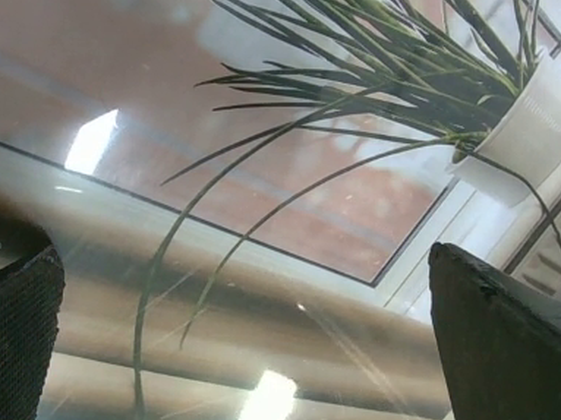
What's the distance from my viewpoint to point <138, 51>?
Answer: 13.2 cm
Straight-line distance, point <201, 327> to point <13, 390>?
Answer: 7.8 cm
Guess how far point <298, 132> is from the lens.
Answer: 16.7 cm
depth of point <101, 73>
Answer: 13.1 cm
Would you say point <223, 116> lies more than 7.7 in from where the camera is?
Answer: no
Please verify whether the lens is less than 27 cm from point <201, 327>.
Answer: yes
